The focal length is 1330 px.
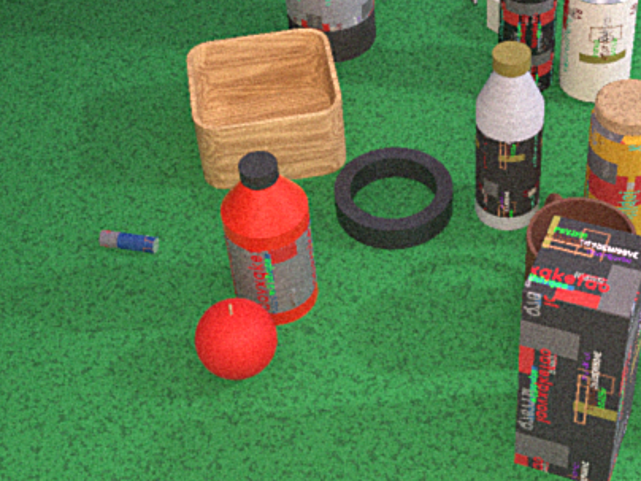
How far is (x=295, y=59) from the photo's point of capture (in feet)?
4.147

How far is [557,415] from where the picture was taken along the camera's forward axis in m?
0.918

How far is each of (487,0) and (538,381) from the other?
0.534 m

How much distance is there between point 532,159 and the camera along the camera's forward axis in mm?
1091

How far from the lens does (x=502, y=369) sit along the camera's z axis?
1.040 m

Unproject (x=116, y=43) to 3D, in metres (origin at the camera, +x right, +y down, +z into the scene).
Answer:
(-0.210, -0.202, 1.368)

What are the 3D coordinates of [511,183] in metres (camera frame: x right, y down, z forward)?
(0.159, -0.047, 1.103)

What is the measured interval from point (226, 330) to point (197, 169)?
0.255m

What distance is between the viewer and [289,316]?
3.559 feet

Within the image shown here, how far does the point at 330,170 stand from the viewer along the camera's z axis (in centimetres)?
120.7

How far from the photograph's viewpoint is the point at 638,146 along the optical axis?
103.8cm

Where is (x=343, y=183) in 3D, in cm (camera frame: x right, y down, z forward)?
(2.0, -5.0, 116.4)

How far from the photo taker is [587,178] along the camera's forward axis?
3.603 ft

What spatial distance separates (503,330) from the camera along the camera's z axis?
106.6cm
